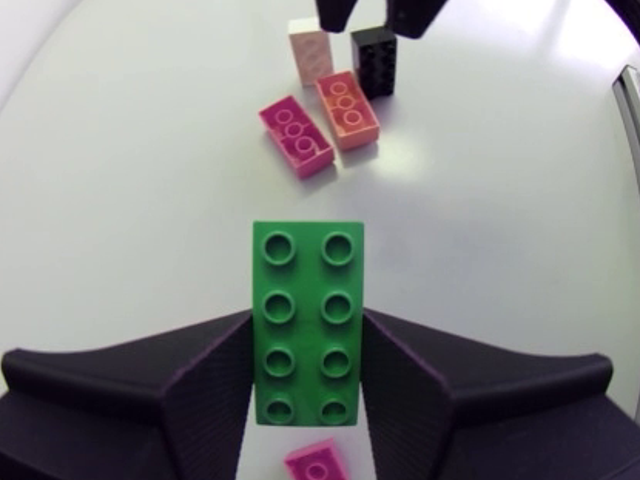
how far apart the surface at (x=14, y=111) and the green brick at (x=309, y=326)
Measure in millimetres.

584 mm

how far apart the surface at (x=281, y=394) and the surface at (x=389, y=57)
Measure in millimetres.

235 mm

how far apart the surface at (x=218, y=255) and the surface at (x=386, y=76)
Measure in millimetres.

190 mm

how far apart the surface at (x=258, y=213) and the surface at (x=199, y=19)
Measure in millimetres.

279 mm

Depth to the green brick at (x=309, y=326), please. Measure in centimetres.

9.8 cm

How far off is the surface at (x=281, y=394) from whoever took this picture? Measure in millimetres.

96 mm

